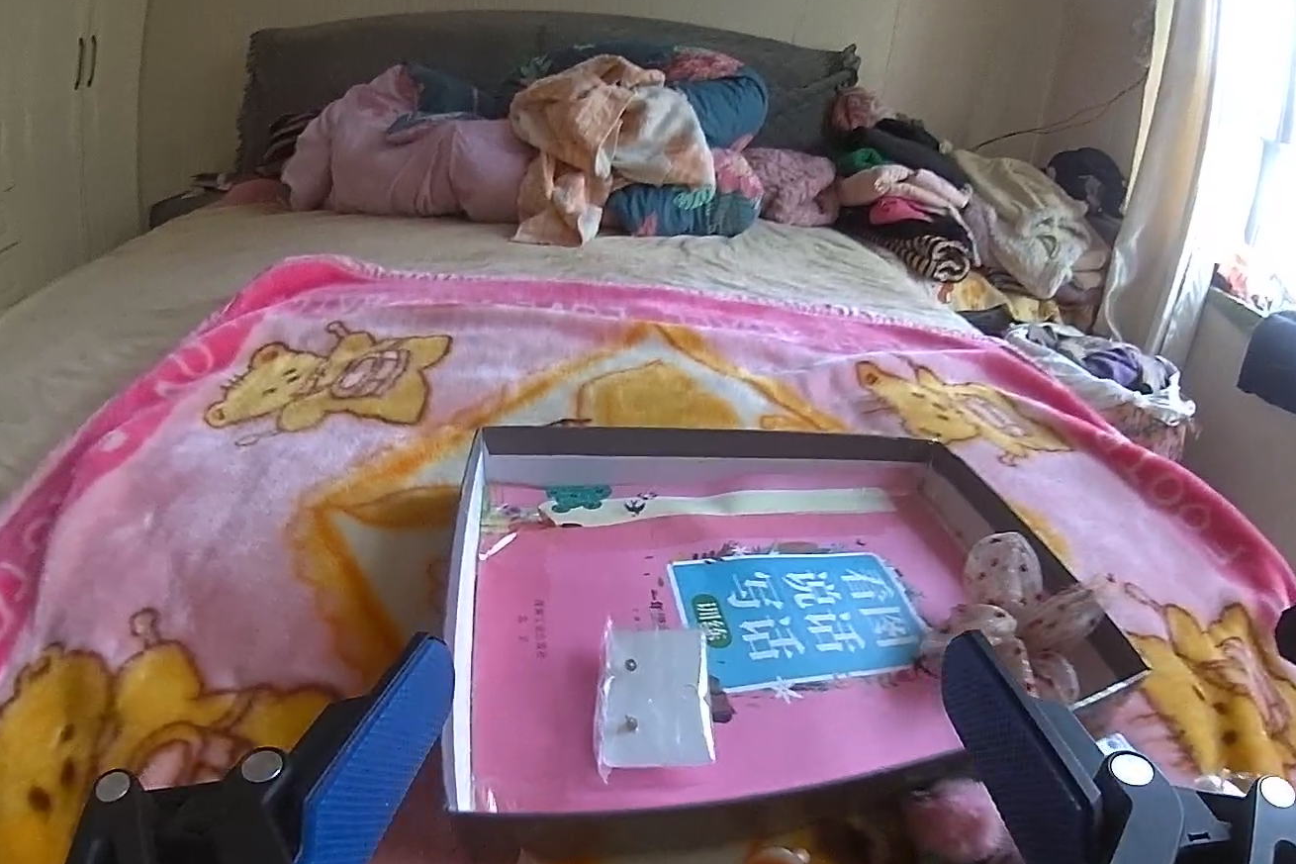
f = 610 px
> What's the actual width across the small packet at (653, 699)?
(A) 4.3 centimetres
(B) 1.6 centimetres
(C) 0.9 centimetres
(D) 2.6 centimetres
(A) 4.3 centimetres
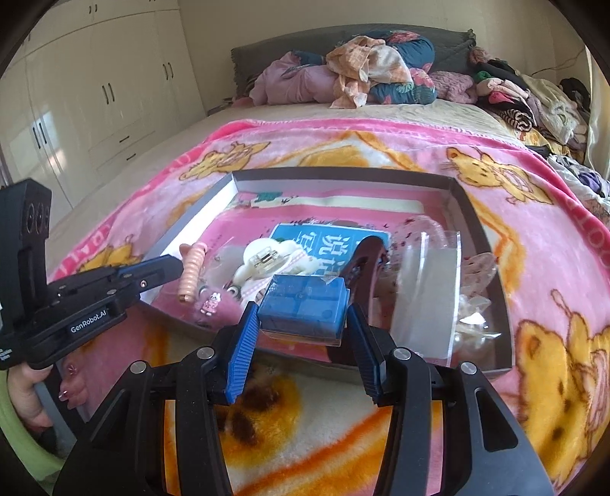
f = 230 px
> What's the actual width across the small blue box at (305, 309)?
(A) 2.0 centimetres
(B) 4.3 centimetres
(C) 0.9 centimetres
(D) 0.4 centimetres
(B) 4.3 centimetres
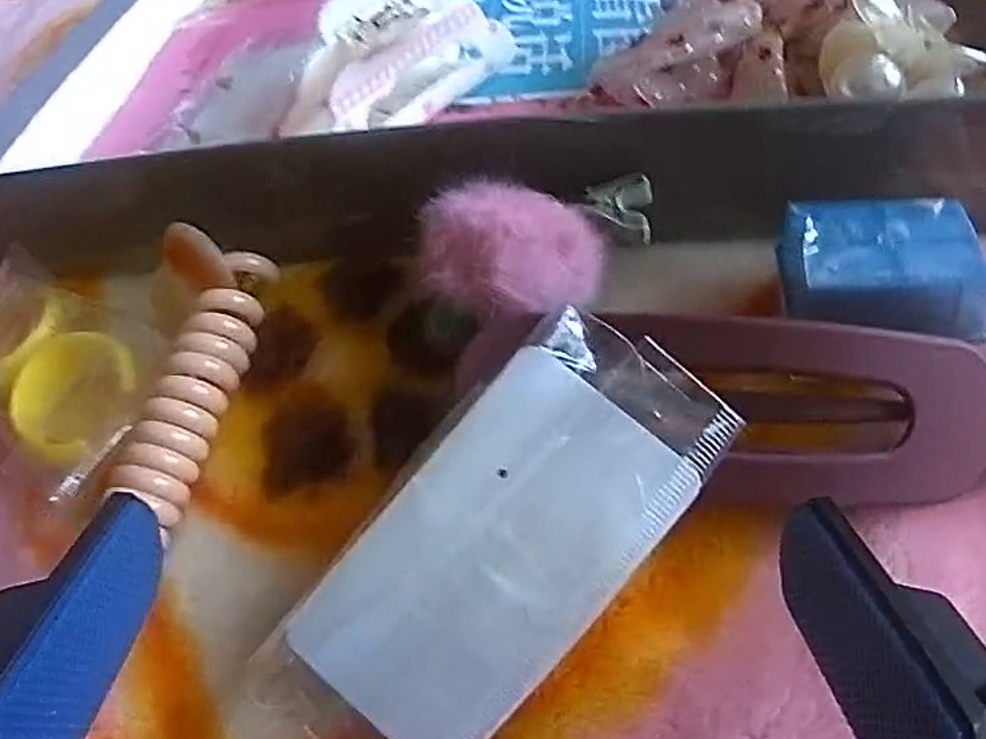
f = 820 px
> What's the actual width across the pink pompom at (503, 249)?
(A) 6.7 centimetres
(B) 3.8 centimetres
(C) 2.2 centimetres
(B) 3.8 centimetres
